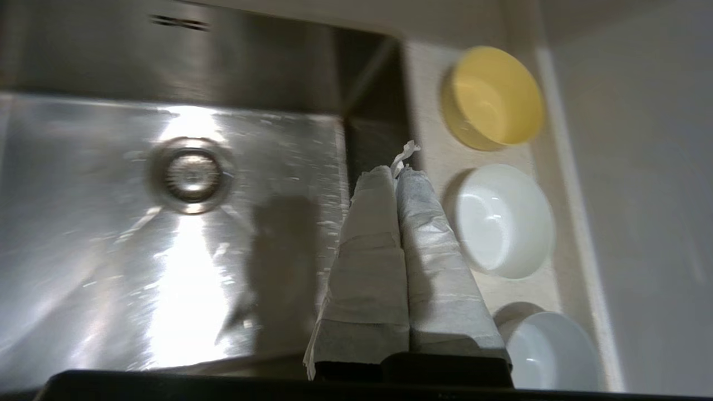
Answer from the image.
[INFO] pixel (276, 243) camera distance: 54.5 centimetres
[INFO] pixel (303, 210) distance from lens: 57.2 centimetres
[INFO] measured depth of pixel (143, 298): 46.9 centimetres
